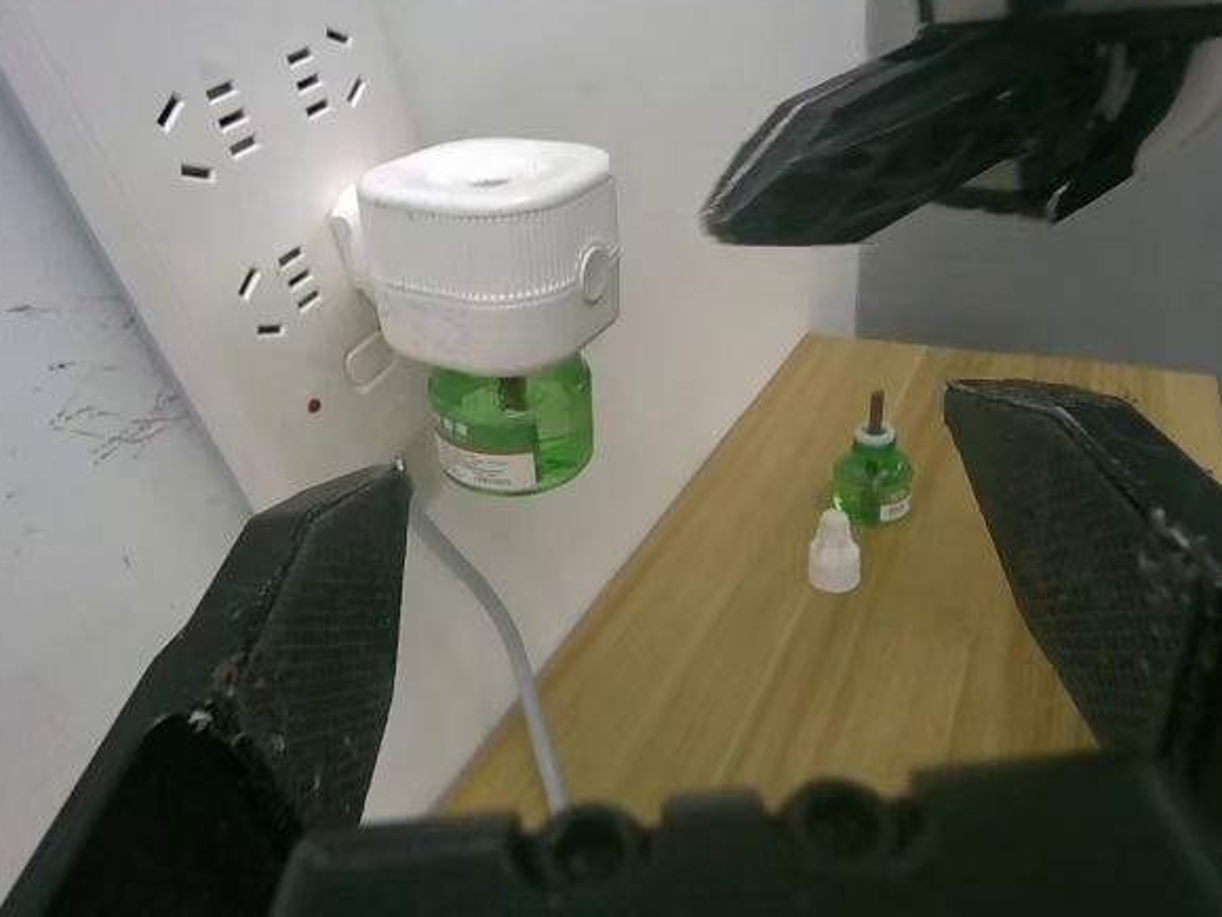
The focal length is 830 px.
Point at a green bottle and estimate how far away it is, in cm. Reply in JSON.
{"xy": [873, 475], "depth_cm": 44.9}
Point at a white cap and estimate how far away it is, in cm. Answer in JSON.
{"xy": [835, 557], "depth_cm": 41.6}
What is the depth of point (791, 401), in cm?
60.6
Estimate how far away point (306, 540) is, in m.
0.077
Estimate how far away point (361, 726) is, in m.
0.081
